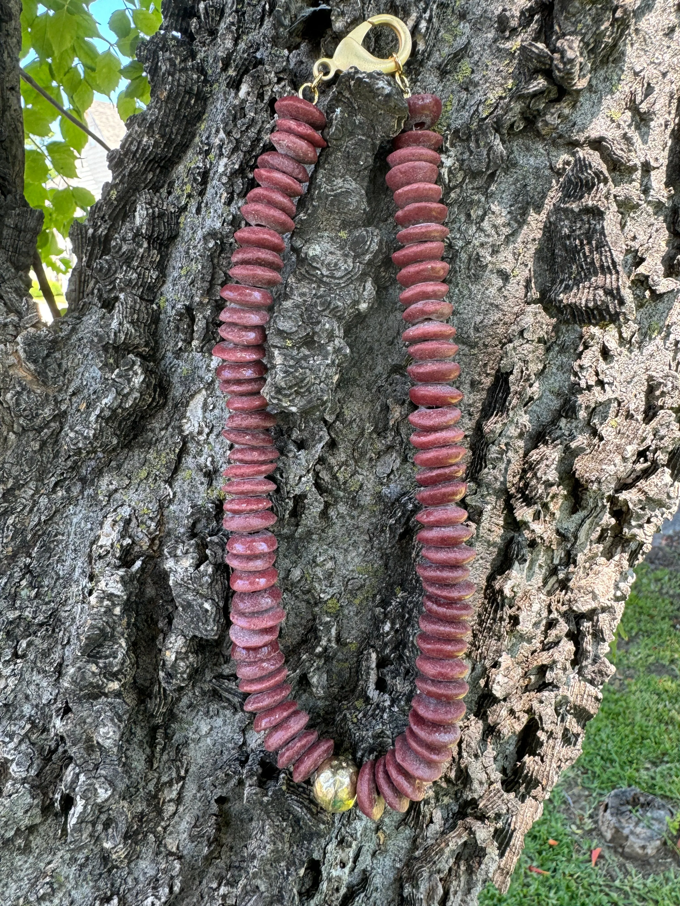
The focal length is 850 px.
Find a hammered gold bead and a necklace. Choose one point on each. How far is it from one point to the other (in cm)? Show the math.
Hammered gold bead: pixel (335, 784), depth ≈ 24.5 cm
Necklace: pixel (431, 450), depth ≈ 24.0 cm
Offset across the image ≈ 10.0 cm
Depth offset = 24.5 − 24.0 = 0.5 cm
Distance = √(offset across the image² + depth offset²) = √(10.0² + 0.5²) = 10.0 cm
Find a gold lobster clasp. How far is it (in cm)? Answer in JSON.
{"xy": [362, 54], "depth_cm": 23.7}
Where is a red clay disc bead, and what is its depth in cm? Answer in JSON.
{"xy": [369, 792], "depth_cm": 24.6}
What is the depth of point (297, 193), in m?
0.245
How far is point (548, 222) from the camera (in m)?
0.251
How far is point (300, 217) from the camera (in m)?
0.248
